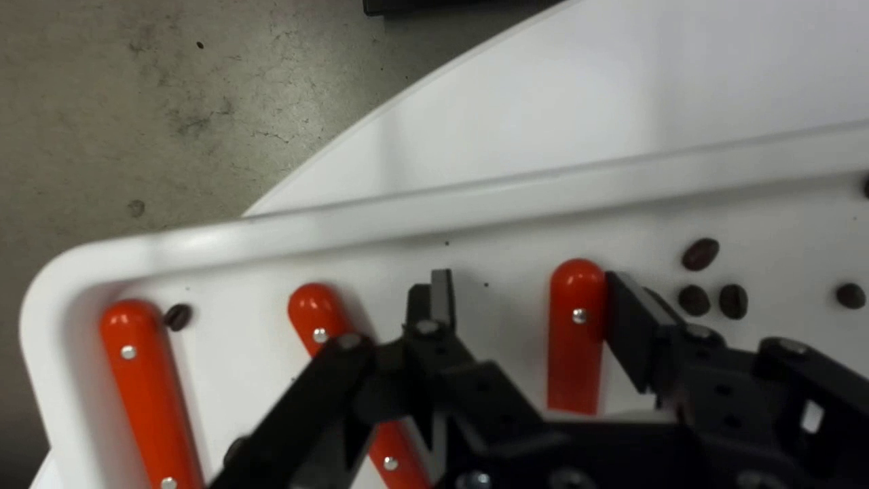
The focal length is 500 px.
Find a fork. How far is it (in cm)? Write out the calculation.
Location: (576, 354)
Endpoints: (548, 335), (604, 338)
Span in pixels = sqrt((604 - 548)**2 + (338 - 335)**2) = 56 px
True span ~ 1.8 cm
Distance from the camera = focal length * true span / span in pixels = 500 * 1.8 / 56 = 16.1 cm
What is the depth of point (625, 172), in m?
0.135
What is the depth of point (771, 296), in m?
0.161
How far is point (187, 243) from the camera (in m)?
0.143
